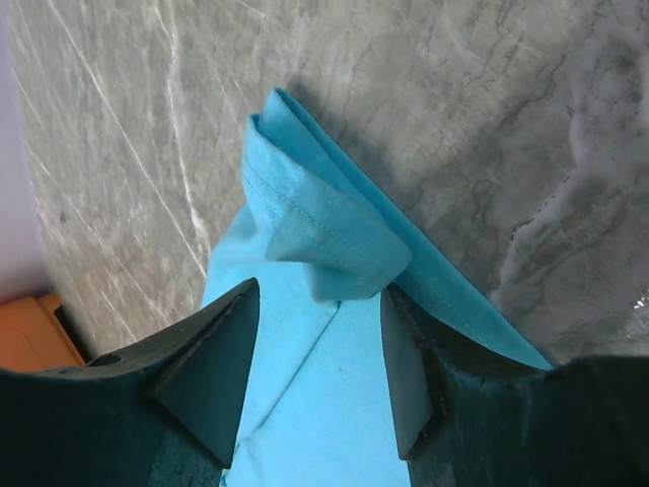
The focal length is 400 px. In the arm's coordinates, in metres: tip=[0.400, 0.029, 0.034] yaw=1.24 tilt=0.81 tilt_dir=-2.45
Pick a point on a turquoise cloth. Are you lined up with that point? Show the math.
Turquoise cloth: at (322, 240)
Where the gripper would land, going straight down: (335, 280)
Offset right in the image ≈ -0.003 m
Offset up in the image ≈ 0.018 m
Image right, in the arm's axes = (cos(yaw), sin(yaw)) = (cos(1.24), sin(1.24)) = (0.325, 0.946)
Image up, in the arm's axes = (-sin(yaw), cos(yaw)) = (-0.946, 0.325)
Move = offset right × image right + offset up × image up = -0.003 × (0.325, 0.946) + 0.018 × (-0.946, 0.325) = (-0.018, 0.003) m
Goal = tip + move = (0.400, 0.029) + (-0.018, 0.003) = (0.382, 0.032) m
Length of the move = √((-0.018)² + 0.003²) = 0.018 m
Lined up (within 0.02 m)? 0.018 < 0.02, so yes
